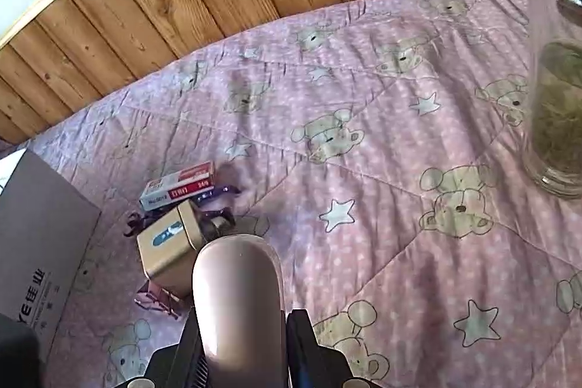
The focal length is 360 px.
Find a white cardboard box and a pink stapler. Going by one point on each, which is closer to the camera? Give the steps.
White cardboard box: pixel (12, 255), depth ≈ 29.1 cm
Pink stapler: pixel (241, 326), depth ≈ 9.2 cm
Comparison: 9.2 < 29.1
Closer: pink stapler
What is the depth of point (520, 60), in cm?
24.3
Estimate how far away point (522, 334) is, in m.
0.153
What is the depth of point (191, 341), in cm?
10.0
